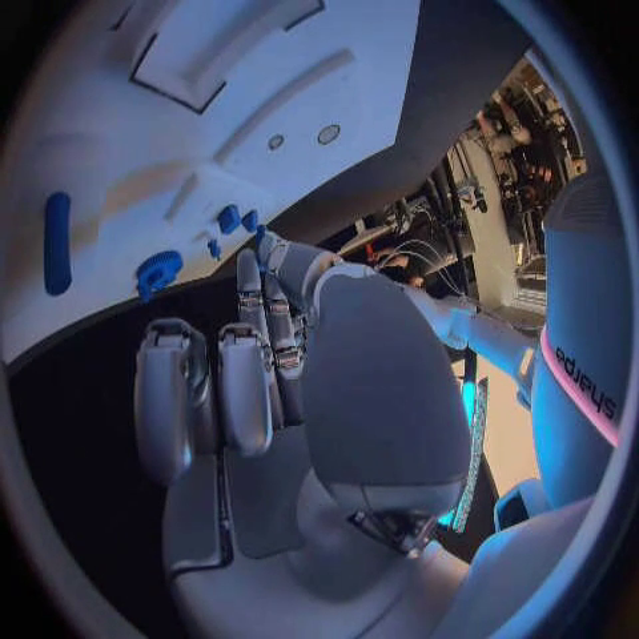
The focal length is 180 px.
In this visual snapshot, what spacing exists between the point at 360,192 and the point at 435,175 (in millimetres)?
341

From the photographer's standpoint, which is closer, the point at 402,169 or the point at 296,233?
the point at 402,169

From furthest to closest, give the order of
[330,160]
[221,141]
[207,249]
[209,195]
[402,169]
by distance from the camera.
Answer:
[402,169], [207,249], [330,160], [209,195], [221,141]

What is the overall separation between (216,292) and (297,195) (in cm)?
32.2

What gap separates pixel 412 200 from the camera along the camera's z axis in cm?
108.3

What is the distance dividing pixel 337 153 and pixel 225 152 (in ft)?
0.41

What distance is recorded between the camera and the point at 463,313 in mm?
381

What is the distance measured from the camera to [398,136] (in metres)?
0.17

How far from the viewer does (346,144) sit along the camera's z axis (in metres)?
0.16

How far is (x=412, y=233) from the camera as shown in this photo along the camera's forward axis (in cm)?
135.2

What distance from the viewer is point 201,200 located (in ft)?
0.42

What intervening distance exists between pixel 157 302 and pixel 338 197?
0.40m

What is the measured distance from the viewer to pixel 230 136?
0.09 metres

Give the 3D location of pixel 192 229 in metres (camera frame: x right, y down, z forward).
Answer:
(-0.134, -0.078, 0.158)

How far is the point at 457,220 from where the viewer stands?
0.46m

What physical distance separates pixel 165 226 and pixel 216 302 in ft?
1.07

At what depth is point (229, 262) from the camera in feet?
1.17

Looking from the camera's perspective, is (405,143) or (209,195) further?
(405,143)

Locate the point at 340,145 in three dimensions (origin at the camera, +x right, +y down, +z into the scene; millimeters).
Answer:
(27, -147, 154)

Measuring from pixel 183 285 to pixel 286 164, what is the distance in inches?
11.45

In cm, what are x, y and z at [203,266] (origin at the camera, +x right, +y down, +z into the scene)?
(-19.9, -7.4, 27.5)

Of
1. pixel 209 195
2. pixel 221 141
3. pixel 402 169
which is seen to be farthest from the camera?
pixel 402 169

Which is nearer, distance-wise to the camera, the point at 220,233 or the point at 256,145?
the point at 256,145
